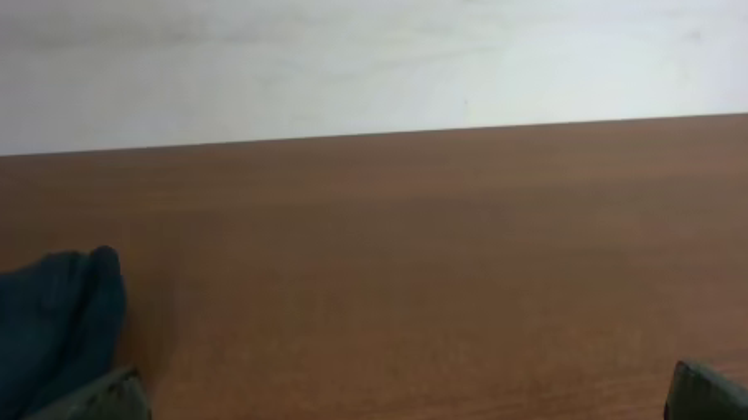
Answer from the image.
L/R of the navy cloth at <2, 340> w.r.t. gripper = left
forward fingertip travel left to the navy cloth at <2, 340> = 6.3 in
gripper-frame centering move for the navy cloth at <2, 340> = 9.0 in left, 5.0 in down
